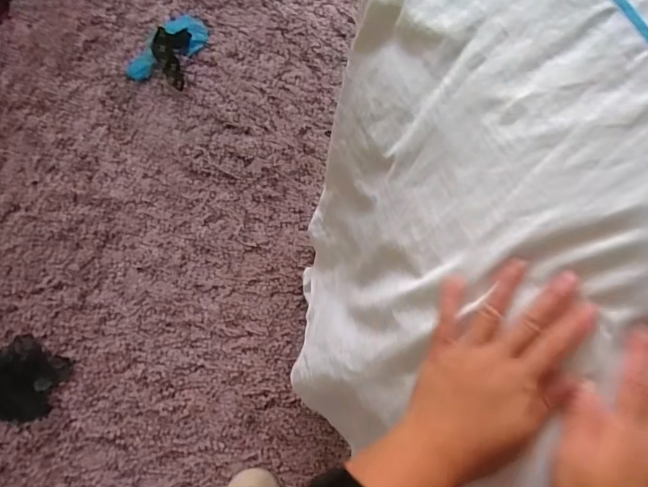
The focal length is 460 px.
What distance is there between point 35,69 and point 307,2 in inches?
20.97

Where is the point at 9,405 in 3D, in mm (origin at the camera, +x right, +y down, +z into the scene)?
(-529, 274, 777)

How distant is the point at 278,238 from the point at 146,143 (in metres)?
0.308

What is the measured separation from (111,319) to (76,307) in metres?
0.063

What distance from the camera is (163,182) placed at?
858mm

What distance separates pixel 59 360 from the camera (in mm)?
791

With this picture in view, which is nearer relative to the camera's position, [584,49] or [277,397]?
[584,49]

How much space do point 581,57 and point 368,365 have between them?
308 mm

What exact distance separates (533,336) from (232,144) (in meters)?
0.693

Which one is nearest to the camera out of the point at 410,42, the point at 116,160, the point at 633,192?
the point at 633,192

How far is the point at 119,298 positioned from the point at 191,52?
0.477 meters

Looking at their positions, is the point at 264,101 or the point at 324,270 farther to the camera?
the point at 264,101

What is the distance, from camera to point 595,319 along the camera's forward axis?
1.003 feet

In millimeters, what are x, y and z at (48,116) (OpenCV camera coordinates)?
(-515, -236, 887)

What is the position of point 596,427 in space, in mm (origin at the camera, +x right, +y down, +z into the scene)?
(170, 115, 280)

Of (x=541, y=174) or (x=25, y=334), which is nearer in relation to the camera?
(x=541, y=174)

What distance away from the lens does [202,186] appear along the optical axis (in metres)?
0.859

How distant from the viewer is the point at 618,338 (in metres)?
0.300

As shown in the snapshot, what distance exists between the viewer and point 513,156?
0.348 meters

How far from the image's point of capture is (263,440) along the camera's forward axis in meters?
0.778

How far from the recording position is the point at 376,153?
1.659 feet

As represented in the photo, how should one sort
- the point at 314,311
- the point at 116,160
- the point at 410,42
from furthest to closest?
1. the point at 116,160
2. the point at 314,311
3. the point at 410,42

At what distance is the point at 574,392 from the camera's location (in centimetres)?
30.0
